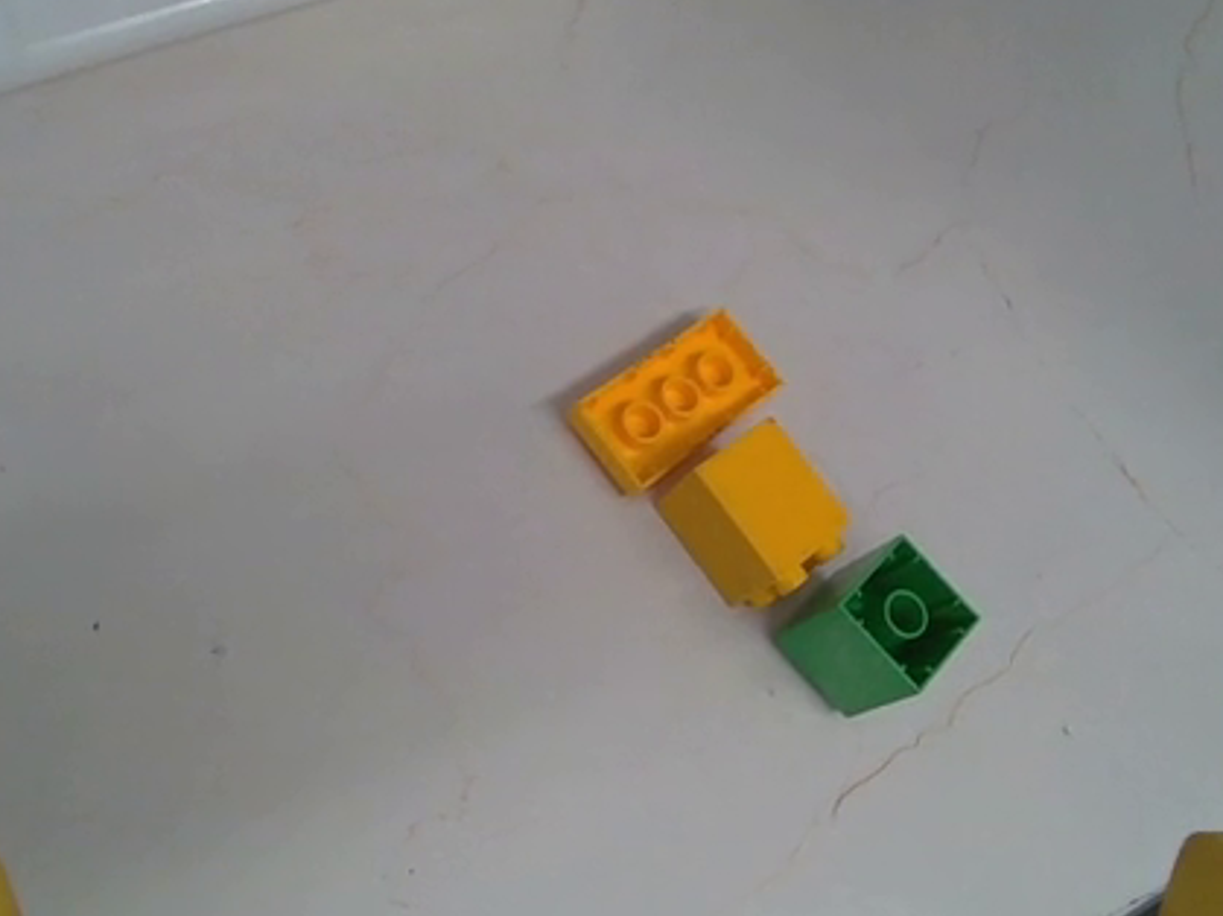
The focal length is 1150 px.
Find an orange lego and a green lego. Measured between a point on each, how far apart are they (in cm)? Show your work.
Orange lego: at (699, 383), depth: about 34.7 cm
Green lego: at (880, 631), depth: about 30.8 cm
Gap in the image plane: about 8.2 cm
Depth gap = 34.7 - 30.8 = 3.9 cm
Straight-line distance = sqrt(gap in the image plane^2 + depth gap^2) = sqrt(8.2^2 + 3.9^2) = 9.1 cm
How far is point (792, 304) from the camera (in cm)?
38.3
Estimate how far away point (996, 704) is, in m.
0.350
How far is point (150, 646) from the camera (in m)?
0.284
